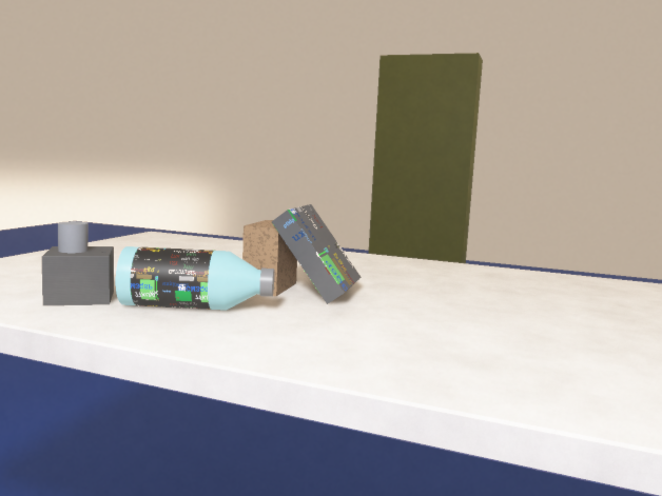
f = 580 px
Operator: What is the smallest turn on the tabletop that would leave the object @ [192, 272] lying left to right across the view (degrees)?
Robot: 1
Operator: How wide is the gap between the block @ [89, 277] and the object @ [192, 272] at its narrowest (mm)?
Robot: 16
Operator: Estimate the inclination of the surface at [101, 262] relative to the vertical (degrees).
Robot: 0
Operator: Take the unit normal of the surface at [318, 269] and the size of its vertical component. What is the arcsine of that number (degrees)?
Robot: 1
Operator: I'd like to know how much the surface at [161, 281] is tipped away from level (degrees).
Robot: 86
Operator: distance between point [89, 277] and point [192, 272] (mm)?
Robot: 116
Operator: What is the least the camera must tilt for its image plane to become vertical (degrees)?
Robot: 9
